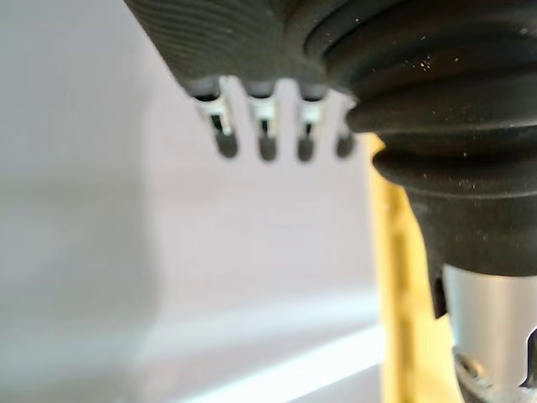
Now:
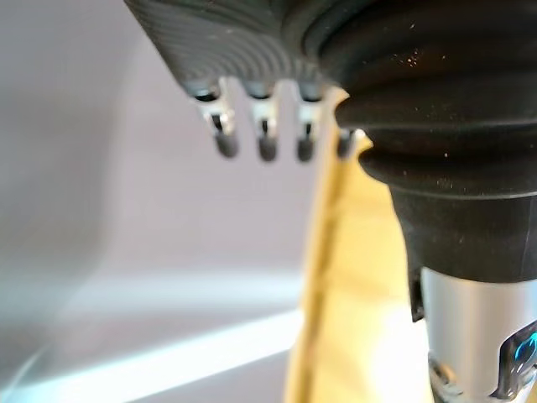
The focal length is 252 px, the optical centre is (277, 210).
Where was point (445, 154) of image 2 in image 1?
on the gripper
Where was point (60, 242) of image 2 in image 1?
[94, 321]
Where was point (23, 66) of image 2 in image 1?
[28, 144]
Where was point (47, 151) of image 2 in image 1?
[66, 226]
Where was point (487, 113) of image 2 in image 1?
on the gripper
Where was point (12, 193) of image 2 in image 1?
[36, 279]
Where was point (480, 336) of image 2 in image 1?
moved
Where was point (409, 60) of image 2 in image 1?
on the gripper
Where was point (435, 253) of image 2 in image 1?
on the gripper
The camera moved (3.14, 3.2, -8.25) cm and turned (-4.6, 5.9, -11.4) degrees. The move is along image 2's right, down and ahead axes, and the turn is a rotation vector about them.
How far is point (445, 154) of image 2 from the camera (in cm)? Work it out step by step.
In image 1: it moves with the camera, so can't triangulate
Estimated depth ≈ 6.7 cm
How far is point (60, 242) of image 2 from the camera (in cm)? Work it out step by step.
In image 1: (94, 321)
Lens distortion: small
With the camera's turn undone = (94, 321) rotated by (4.6, -5.9, 11.4) degrees = (39, 264)
Shift in y = 264 - 242 = 22 px
Pixels from centre = 264 - 210 = 54 px
Depth = (focal length × move down - pixels from centre × move ahead) / shift = (252 × 3.2 - 54 × (-8.25)) / 22 = (806.4 - (-445.5)) / 22 = 1251.9 / 22 = 56.9 cm
